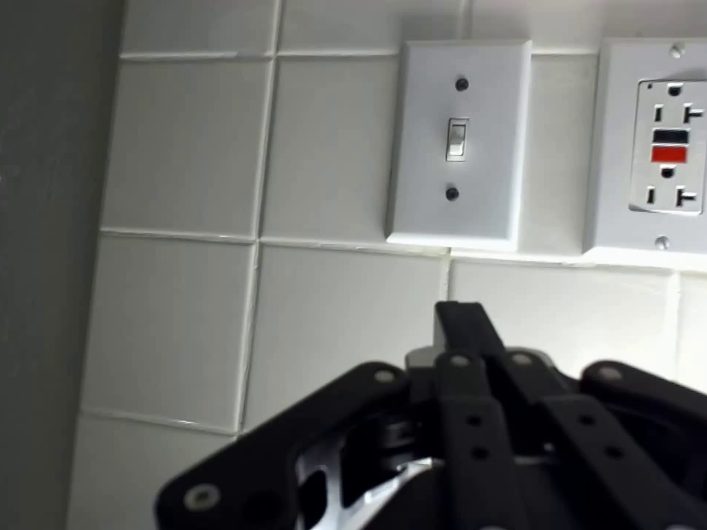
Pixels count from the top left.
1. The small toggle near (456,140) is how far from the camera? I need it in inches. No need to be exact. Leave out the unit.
11
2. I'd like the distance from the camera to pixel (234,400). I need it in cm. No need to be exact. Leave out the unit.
31
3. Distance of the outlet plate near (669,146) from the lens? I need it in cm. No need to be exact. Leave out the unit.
26
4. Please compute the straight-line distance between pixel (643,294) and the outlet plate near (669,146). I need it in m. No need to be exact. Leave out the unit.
0.07
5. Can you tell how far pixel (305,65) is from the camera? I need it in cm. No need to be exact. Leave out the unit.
32
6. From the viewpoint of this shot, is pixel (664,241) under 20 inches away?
yes
